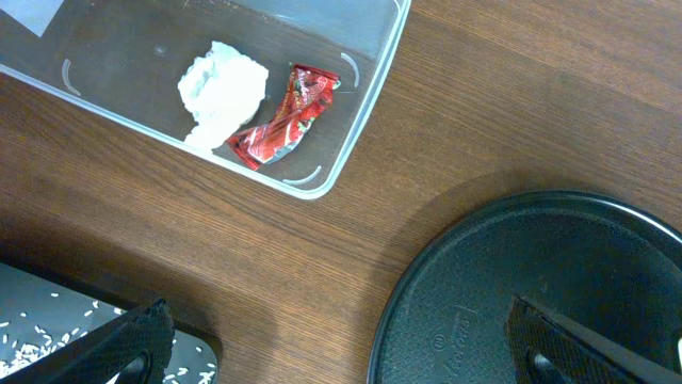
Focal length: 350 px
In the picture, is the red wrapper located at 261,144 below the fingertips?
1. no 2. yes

1

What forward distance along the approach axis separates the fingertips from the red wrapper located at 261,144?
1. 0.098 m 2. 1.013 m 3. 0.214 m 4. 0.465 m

3

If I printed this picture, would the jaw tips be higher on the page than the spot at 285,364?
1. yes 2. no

1

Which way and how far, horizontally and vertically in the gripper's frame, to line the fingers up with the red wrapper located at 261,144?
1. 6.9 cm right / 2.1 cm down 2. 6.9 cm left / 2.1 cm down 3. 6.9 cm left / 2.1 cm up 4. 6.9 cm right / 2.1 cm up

2

